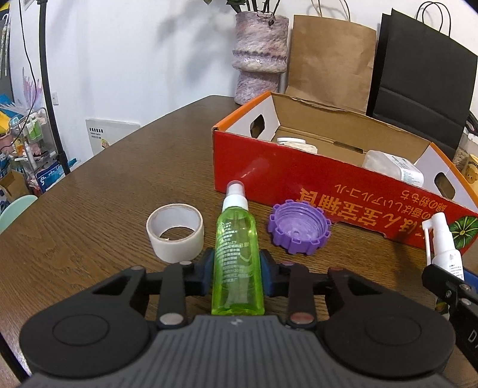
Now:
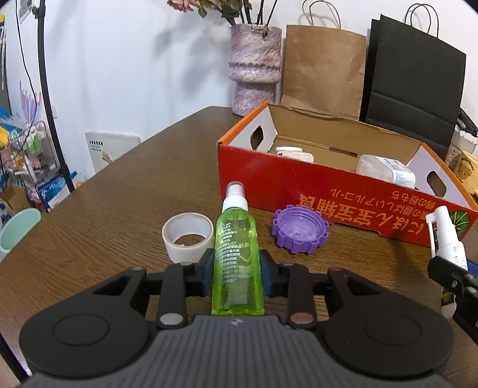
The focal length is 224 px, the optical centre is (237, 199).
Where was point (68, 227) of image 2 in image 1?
[55, 215]
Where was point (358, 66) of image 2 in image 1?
[367, 60]
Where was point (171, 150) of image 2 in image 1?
[167, 138]
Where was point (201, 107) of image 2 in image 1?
[203, 96]
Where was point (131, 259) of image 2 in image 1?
[114, 251]
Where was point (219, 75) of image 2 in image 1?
[222, 64]
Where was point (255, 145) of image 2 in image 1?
[255, 135]
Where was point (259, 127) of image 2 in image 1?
[260, 115]
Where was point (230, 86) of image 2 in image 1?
[233, 75]
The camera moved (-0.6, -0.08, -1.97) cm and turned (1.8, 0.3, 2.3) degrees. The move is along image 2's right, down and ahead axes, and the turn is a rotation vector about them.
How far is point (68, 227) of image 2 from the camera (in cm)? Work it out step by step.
Same point in image 1: (55, 215)
Lens distortion: too large to triangulate
Depth by eye ≈ 20.9 cm
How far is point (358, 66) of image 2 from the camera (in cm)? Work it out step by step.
Same point in image 1: (367, 60)
Lens distortion: too large to triangulate
Depth by eye ≈ 40.4 cm
